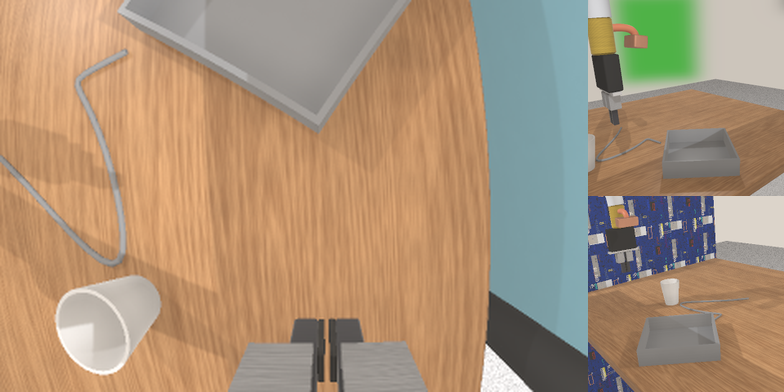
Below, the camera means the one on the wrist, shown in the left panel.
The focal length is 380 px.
In the plane normal to the approach direction, the tool must move to align with the cup located at (101, 326) by 19.1 cm to the left and 6.2 cm down.
The cup located at (101, 326) appears at a camera distance of 27.7 cm.
Compared with the fingertips, the tray located at (283, 0) sits off to the side by 3.6 cm to the left.
The approach-axis offset between the TCP and the tray located at (283, 0) is 16.7 cm.
